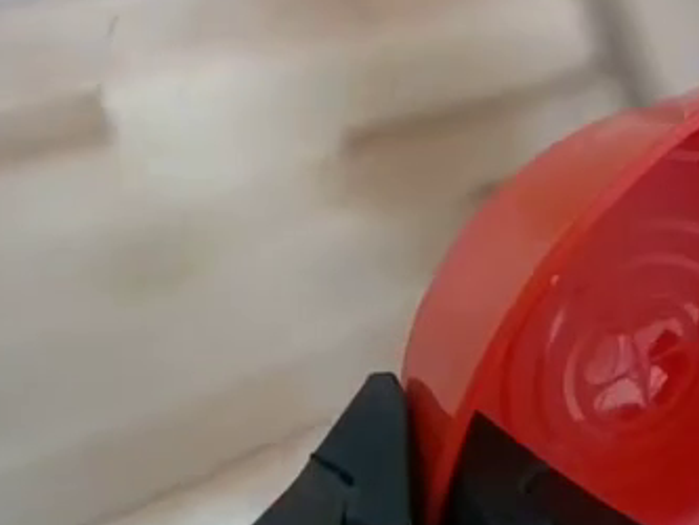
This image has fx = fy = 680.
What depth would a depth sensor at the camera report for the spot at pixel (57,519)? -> About 10.2 inches
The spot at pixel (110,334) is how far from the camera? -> About 11.1 inches
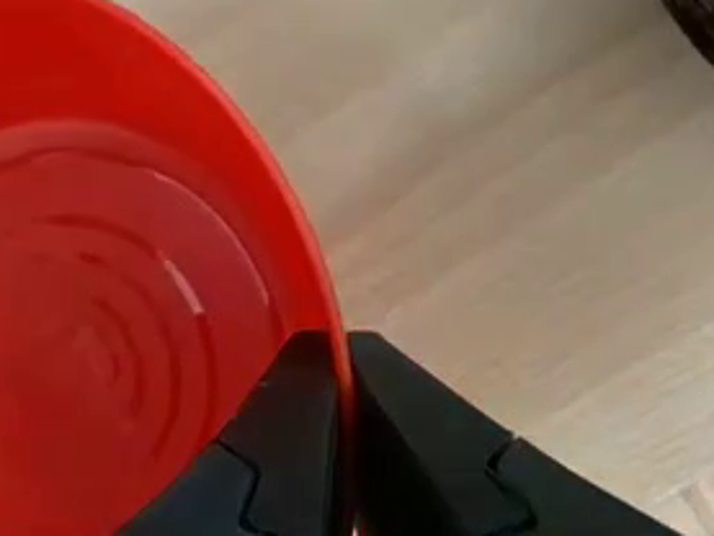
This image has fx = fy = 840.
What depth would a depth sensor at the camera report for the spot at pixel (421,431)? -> About 3.1 inches
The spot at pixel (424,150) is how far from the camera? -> About 8.0 inches
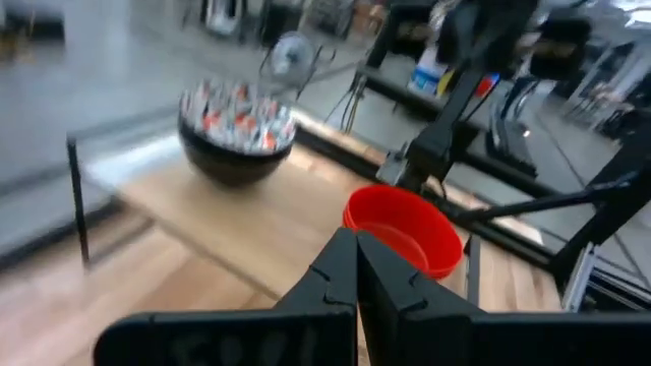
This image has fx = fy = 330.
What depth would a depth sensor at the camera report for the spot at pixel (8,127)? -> About 61.6 inches
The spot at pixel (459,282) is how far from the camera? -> About 24.2 inches
